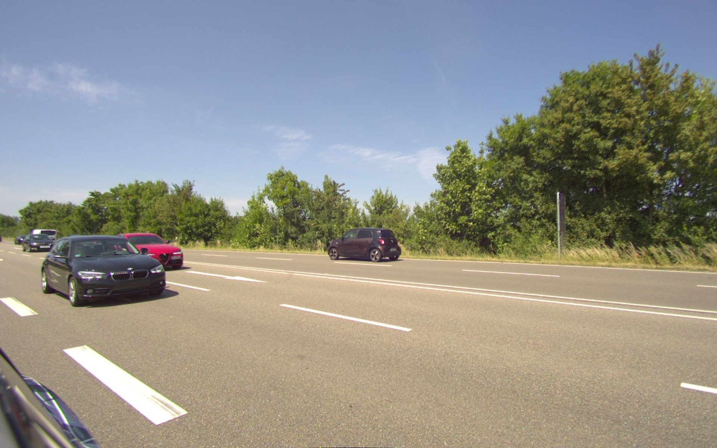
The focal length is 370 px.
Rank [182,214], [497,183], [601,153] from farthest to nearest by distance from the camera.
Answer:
[182,214], [497,183], [601,153]

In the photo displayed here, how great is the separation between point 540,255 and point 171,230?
3896 cm

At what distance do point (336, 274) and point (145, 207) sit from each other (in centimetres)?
4671

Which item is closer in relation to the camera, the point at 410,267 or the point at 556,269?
the point at 556,269

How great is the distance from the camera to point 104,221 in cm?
6959

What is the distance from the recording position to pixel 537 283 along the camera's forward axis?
31.6ft

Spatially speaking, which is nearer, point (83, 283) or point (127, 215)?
point (83, 283)

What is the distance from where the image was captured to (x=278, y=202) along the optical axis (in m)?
32.8

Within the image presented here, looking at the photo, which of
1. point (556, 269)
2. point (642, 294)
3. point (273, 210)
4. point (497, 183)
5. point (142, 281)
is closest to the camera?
point (642, 294)

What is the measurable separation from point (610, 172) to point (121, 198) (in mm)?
56497

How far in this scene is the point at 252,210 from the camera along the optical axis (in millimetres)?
34722

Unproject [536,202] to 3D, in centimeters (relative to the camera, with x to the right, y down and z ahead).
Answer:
(970, -104, 1968)

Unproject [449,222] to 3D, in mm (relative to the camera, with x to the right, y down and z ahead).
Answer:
(5877, -12, 22702)

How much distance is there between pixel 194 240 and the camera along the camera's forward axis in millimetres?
40979

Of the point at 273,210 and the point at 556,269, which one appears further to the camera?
the point at 273,210

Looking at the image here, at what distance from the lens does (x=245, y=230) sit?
34301mm

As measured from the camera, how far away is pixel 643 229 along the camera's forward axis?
16009 millimetres

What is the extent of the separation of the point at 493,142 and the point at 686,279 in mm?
12742

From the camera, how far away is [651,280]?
9910 millimetres

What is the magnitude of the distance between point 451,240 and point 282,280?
13572 millimetres

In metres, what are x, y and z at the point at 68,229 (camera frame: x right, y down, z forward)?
(-60.30, 1.38, 79.12)

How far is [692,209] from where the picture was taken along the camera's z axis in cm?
1517

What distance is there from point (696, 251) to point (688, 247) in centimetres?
28
